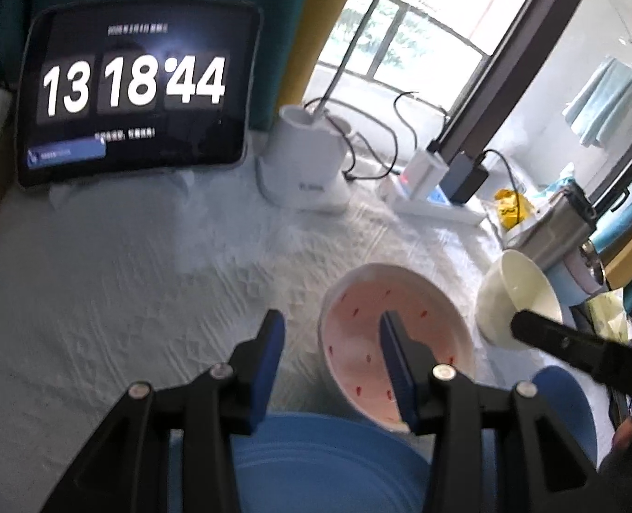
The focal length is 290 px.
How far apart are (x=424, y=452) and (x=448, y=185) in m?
0.340

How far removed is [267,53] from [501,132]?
239.2 cm

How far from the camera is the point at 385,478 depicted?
0.445ft

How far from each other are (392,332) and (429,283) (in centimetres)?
12.0

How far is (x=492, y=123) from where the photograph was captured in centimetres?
42.4

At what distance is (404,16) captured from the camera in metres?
1.266

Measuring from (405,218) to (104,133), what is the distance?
349 mm

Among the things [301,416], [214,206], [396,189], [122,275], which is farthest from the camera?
[396,189]

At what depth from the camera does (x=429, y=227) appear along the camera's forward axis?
352mm

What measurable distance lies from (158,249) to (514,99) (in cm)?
59.9

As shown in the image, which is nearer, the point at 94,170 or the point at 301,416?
the point at 301,416

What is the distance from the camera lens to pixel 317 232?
0.910 feet

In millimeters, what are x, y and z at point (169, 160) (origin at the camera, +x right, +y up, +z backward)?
(-140, 90, -233)

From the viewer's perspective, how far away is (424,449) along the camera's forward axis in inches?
6.91

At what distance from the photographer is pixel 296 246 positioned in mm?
256

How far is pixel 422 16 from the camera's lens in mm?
1271

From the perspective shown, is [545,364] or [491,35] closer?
[545,364]

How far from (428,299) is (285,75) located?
0.277 metres

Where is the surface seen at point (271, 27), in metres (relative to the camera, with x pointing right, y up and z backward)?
(-0.048, 0.229, -0.215)

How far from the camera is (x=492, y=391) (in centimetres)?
6.9

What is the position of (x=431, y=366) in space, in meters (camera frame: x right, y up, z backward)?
(0.037, -0.036, -0.081)

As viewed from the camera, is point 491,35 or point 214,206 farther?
point 491,35

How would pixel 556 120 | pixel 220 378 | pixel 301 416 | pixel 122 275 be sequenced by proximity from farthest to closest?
1. pixel 556 120
2. pixel 122 275
3. pixel 301 416
4. pixel 220 378
